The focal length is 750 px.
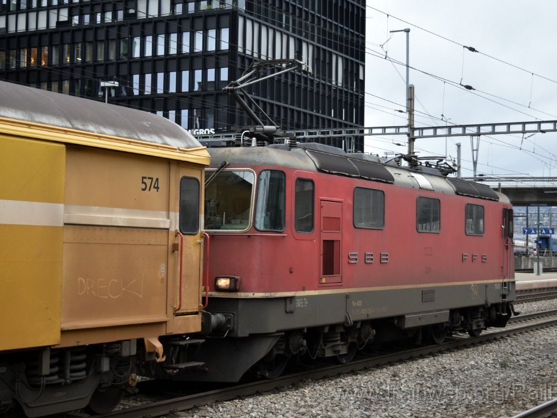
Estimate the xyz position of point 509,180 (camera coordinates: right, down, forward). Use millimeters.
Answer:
(20841, -2598, 67520)

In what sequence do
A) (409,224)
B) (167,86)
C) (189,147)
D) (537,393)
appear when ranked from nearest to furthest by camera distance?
(189,147) < (537,393) < (409,224) < (167,86)

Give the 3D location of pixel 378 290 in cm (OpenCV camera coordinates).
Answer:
(177, 144, 1325)

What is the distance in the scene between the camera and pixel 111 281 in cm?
805

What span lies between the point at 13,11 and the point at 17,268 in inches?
2146

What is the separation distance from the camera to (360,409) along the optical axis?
32.7ft

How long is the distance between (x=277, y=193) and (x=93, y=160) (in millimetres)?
3610

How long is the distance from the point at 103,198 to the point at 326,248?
15.5 ft

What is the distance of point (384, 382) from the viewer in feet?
38.5

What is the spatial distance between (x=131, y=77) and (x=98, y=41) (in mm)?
3770

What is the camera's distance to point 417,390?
11.4m

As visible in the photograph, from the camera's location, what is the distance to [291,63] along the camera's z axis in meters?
16.4

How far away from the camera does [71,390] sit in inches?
307

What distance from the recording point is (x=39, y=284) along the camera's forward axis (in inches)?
282

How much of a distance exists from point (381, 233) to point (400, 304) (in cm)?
151

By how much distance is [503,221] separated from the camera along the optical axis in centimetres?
1881

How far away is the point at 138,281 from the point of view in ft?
27.5

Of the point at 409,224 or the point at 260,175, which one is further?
the point at 409,224

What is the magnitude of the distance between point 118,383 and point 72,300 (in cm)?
136

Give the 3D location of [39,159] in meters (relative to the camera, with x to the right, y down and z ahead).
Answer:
(-2.29, -0.48, 7.25)

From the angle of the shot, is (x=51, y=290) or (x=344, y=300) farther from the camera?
(x=344, y=300)

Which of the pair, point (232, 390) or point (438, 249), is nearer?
point (232, 390)

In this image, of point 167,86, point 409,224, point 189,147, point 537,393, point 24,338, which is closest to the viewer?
point 24,338
